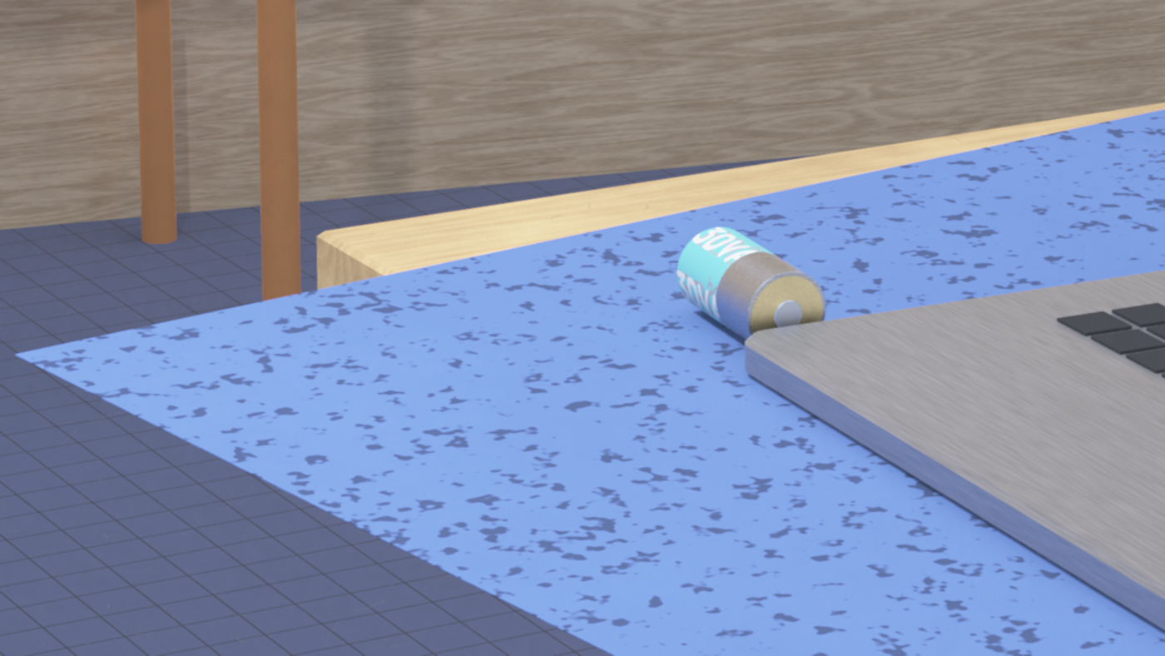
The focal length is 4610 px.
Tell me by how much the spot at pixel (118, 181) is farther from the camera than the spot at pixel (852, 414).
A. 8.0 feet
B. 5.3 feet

A

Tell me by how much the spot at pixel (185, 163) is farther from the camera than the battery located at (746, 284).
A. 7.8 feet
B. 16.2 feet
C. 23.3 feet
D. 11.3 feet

A

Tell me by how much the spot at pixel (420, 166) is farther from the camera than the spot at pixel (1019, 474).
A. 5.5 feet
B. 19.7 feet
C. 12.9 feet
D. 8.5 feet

D

